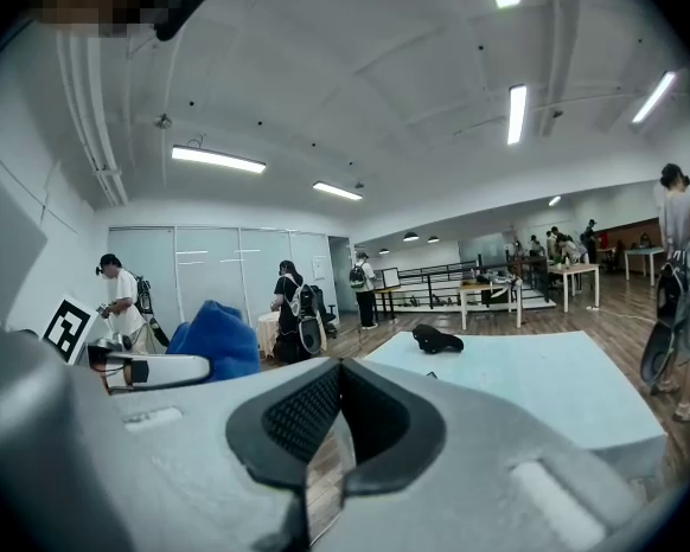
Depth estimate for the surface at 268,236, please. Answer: The surface at 268,236 sits about 10.8 ft away.
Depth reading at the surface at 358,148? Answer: About 10.1 ft from the camera.
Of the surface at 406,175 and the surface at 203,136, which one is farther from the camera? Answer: The more distant is the surface at 406,175.
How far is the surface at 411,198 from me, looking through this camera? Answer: It's 13.1 ft away.
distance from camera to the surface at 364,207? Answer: About 15.9 ft.
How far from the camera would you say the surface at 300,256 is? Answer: 12.5 ft or so.
